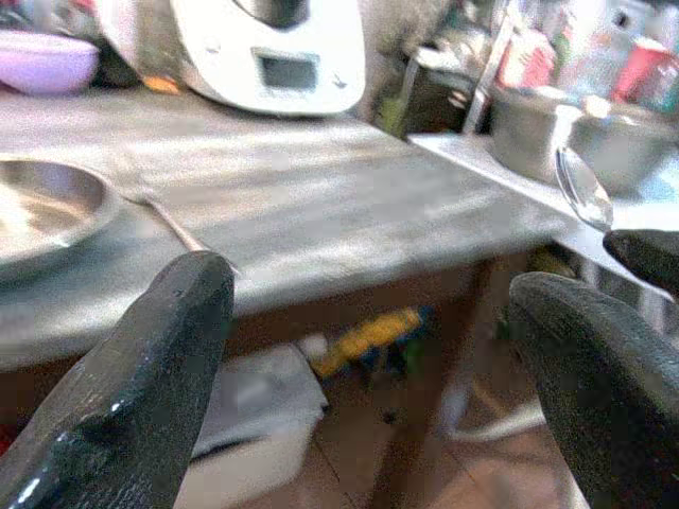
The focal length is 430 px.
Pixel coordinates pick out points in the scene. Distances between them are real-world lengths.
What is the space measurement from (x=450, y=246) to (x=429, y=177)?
144mm

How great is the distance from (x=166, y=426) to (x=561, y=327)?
0.233 feet

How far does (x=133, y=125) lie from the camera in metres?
0.484

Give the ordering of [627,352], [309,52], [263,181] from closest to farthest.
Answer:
[627,352], [263,181], [309,52]

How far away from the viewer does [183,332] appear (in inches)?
2.79

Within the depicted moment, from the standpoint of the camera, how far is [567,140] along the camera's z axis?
0.548 meters

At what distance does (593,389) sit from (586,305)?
0.59 inches

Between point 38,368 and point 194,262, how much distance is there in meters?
0.192

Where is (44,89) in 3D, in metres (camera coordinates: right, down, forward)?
(-0.379, -0.209, 0.549)

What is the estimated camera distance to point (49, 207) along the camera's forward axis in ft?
0.951

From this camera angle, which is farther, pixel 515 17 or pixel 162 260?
pixel 515 17

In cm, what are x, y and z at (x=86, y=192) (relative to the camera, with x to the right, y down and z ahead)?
(-17.9, -4.3, 30.3)

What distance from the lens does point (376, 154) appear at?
52.1 cm

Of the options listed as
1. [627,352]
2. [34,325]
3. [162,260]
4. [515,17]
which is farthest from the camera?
[515,17]

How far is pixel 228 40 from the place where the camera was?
58.3 centimetres

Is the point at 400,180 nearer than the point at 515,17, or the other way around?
the point at 400,180

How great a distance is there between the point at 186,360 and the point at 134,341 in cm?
1.0

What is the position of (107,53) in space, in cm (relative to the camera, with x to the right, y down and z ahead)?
(-34.1, -29.2, 62.8)

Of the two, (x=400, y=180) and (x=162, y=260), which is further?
(x=400, y=180)

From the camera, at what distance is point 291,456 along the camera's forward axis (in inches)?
34.55

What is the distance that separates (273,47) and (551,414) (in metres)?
0.636

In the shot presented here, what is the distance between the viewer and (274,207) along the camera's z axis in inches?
14.42

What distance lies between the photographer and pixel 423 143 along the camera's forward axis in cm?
58.1
